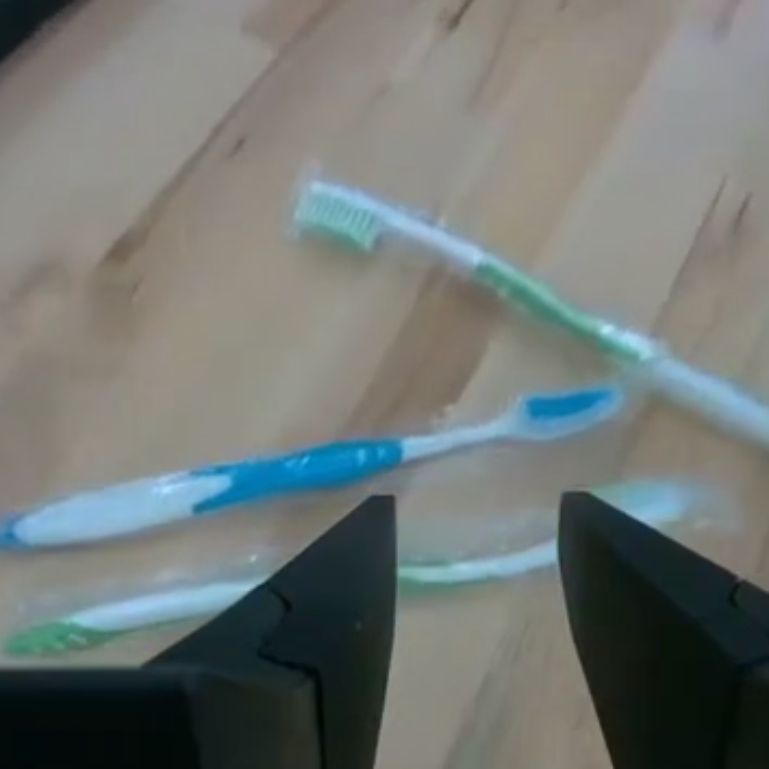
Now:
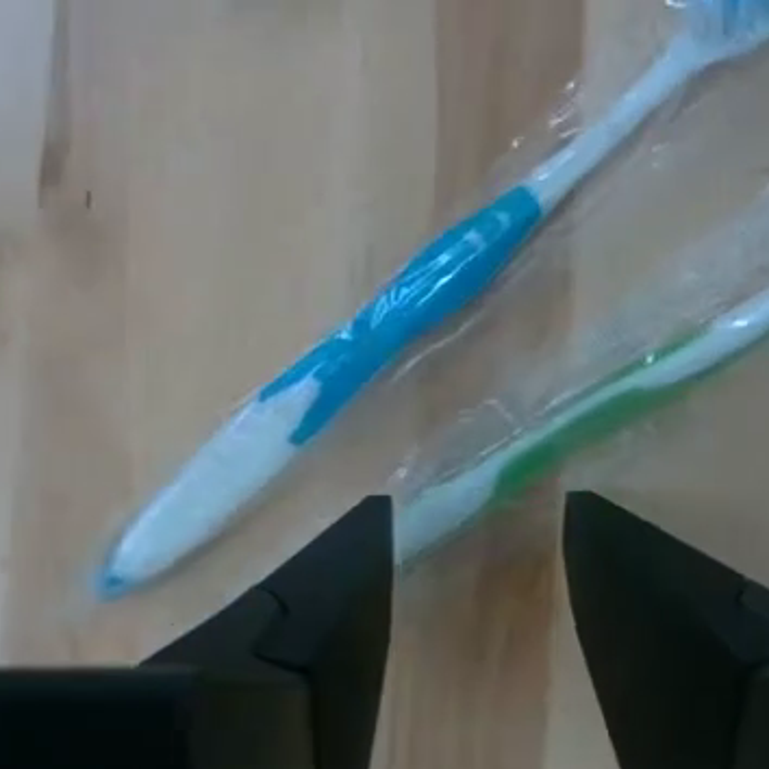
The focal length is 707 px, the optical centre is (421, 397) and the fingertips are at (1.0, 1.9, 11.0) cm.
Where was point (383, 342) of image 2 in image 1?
[279, 481]
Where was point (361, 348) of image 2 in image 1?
[265, 477]
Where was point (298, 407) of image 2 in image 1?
[208, 490]
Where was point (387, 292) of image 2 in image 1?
[296, 455]
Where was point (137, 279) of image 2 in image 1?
[139, 355]
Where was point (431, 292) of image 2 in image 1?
[321, 469]
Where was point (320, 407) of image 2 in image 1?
[220, 497]
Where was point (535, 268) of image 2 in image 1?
[382, 486]
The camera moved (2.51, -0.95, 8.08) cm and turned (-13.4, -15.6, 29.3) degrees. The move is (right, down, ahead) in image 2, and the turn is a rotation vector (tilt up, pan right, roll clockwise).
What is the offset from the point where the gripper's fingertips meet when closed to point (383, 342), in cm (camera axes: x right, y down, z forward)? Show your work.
Match in image 1: (279, 481)
Lens distortion: small
Corrected for the turn = (279, 481) rotated by (13.4, 15.6, -29.3) degrees = (483, 331)
Parallax in x = 483 - 383 = 100 px
Pixels from centre = 483 - 421 = 62 px
Depth = (focal length · move right - pixels from centre · move ahead) / parallax = (707 · 2.51 - 62 · 8.08) / 100 = (1774.57 - 500.96) / 100 = 1273.61 / 100 = 12.7 cm
Right of the camera = (x - centre x) · depth / focal length = (383 - 421) · 12.7 / 707 = -0.7 cm
Down from the camera = (y - centre y) · depth / focal length = (342 - 397) · 12.7 / 707 = -1.0 cm
Offset = (right, down, depth) - fingertips = (-0.7, -1.0, 12.7) - (1.0, 1.9, 11.0) = (-1.7, -2.9, 1.7) cm
Between the fingers? no
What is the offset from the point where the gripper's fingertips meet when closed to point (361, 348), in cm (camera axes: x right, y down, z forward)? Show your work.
Match in image 1: (265, 477)
Lens distortion: small
Corrected for the turn = (265, 477) rotated by (13.4, 15.6, -29.3) degrees = (469, 334)
Parallax in x = 469 - 361 = 108 px
Pixels from centre = 469 - 421 = 48 px
Depth = (focal length · move right - pixels from centre · move ahead) / parallax = (707 · 2.51 - 48 · 8.08) / 108 = (1774.57 - 387.84) / 108 = 1386.73 / 108 = 12.8 cm
Right of the camera = (x - centre x) · depth / focal length = (361 - 421) · 12.8 / 707 = -1.1 cm
Down from the camera = (y - centre y) · depth / focal length = (348 - 397) · 12.8 / 707 = -0.9 cm
Offset = (right, down, depth) - fingertips = (-1.1, -0.9, 12.8) - (1.0, 1.9, 11.0) = (-2.1, -2.8, 1.8) cm
Between the fingers? no
